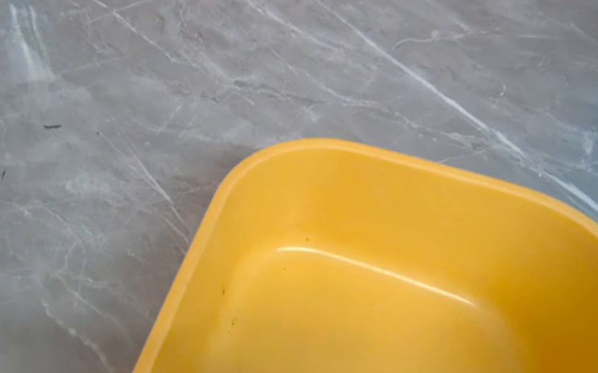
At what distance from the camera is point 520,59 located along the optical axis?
403 mm

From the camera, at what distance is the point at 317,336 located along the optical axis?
0.23 meters

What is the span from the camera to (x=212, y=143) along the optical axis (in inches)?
12.24

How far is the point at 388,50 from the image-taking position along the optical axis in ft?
1.29

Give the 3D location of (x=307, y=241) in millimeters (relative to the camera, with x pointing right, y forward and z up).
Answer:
(2, 262, -28)

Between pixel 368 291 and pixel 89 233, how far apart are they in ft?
0.50

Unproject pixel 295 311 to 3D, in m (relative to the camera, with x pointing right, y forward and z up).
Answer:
(-0.003, 0.241, -0.058)

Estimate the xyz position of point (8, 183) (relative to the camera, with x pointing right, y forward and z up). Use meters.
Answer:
(-0.178, 0.265, 0.003)

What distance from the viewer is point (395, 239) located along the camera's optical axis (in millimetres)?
253

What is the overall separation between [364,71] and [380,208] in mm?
158

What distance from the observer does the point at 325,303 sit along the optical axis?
24.7 centimetres

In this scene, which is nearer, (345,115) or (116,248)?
(116,248)

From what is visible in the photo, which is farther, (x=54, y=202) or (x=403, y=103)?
(x=403, y=103)

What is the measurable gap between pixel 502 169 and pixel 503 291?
0.10m

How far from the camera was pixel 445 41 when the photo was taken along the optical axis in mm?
409

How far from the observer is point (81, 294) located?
229mm

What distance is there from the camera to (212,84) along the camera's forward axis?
34.7 centimetres

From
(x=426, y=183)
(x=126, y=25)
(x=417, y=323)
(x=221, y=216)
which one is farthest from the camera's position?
(x=126, y=25)

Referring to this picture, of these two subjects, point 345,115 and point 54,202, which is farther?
point 345,115

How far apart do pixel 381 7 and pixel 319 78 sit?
10.2 centimetres

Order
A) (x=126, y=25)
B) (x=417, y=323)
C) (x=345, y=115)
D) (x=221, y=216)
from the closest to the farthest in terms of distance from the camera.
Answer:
1. (x=221, y=216)
2. (x=417, y=323)
3. (x=345, y=115)
4. (x=126, y=25)

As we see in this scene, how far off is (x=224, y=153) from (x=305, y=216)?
81mm
